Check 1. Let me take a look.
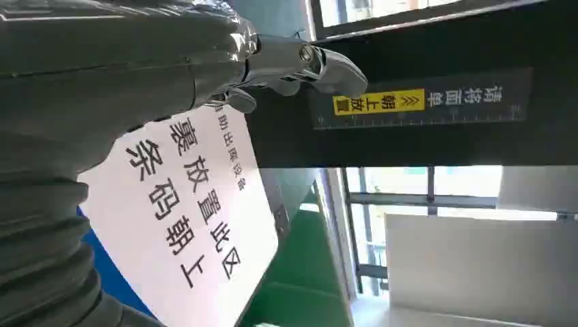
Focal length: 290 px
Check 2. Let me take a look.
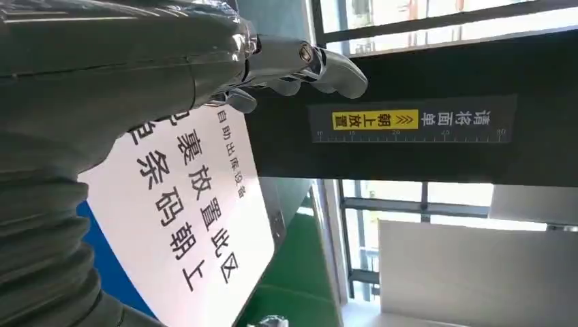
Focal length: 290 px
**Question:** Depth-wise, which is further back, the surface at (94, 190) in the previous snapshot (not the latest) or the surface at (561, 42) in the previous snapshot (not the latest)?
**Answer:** The surface at (561, 42) in the previous snapshot (not the latest)

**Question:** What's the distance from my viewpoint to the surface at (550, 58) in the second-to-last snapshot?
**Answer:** 23.8 centimetres

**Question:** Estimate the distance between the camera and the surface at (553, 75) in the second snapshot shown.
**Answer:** 24.9 centimetres

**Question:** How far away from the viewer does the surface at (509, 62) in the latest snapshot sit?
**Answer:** 25.7 centimetres

